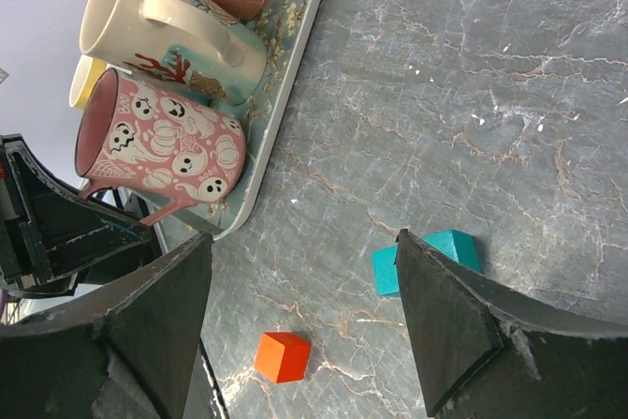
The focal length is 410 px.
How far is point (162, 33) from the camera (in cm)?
30.4
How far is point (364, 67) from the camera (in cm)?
30.1
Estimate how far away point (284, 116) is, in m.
0.353
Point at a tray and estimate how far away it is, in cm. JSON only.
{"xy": [281, 24], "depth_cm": 38.0}
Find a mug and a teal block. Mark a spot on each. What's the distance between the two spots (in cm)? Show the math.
Mug: at (159, 144), depth ≈ 29.9 cm
Teal block: at (454, 243), depth ≈ 19.8 cm
Offset in the image plane ≈ 19.1 cm
Depth offset = 29.9 - 19.8 = 10.1 cm
Total distance = √(offset in the image plane² + depth offset²) = √(19.1² + 10.1²) = 21.6 cm
